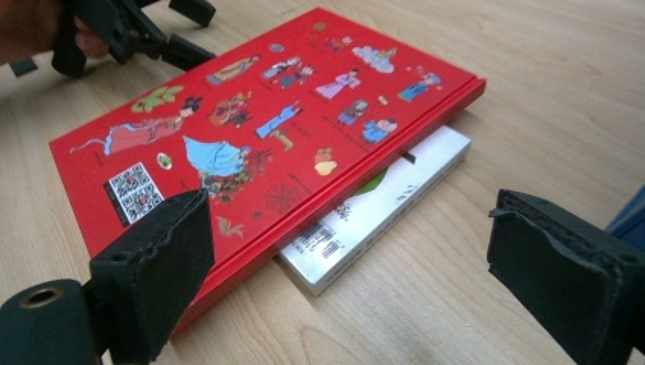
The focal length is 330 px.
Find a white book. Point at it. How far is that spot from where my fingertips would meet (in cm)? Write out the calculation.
Where the fingertips would meet: pixel (347, 207), depth ≈ 11.2 cm
White book: pixel (385, 209), depth ≈ 17.6 cm
Ahead = object depth - fingertip depth = 17.6 - 11.2 = 6.4 cm
Right of the fingertips ≈ 2.5 cm
Down from the fingertips ≈ 0.5 cm
Total distance = √(ahead² + right² + down²) = √(6.4² + 2.5² + 0.5²) = 6.9 cm
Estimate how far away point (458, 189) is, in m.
0.198
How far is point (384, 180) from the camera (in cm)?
18.5
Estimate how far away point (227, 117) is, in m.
0.214
